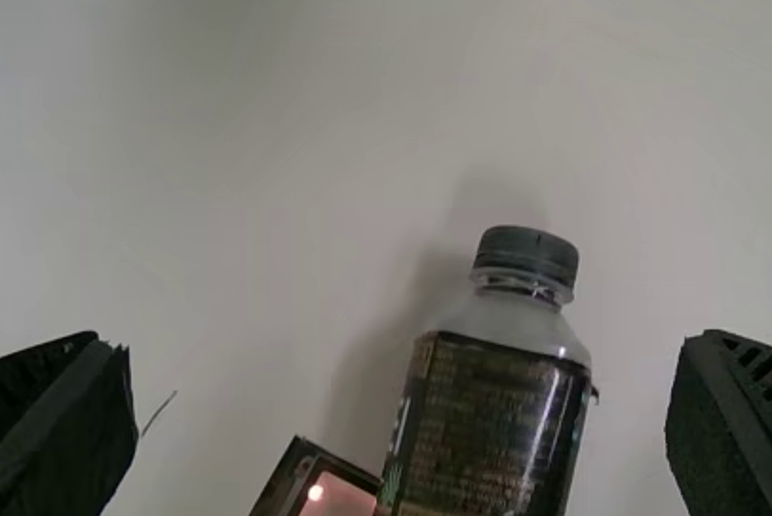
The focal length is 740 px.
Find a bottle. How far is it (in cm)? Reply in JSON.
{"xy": [472, 499], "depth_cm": 23.9}
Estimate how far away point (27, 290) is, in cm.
32.2
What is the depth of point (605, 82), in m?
0.35
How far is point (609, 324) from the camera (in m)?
0.32
